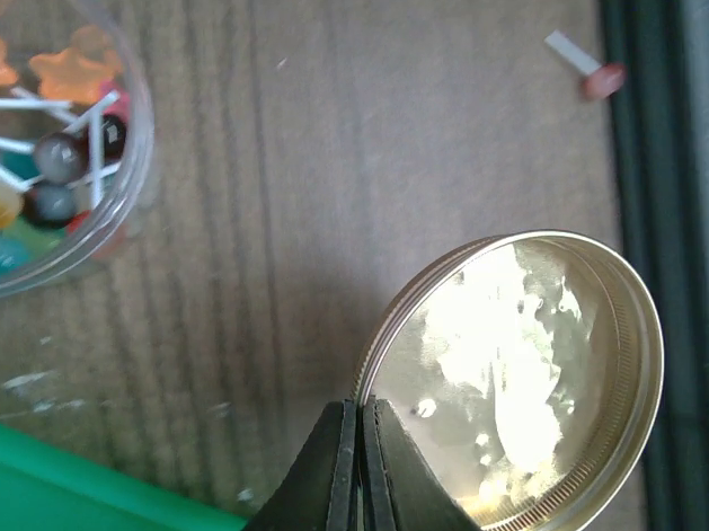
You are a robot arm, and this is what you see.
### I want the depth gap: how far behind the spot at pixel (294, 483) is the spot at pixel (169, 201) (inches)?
Around 3.9 inches.

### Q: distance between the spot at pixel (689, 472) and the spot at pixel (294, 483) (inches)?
Around 10.3 inches.

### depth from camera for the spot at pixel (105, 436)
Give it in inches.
Around 5.9 inches.

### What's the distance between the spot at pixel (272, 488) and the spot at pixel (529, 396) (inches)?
Around 4.2 inches.

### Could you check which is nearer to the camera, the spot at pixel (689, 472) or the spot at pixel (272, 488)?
The spot at pixel (272, 488).

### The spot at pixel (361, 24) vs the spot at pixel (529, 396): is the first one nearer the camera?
No.

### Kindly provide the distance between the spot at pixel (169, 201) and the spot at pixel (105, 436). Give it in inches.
Around 3.3 inches.

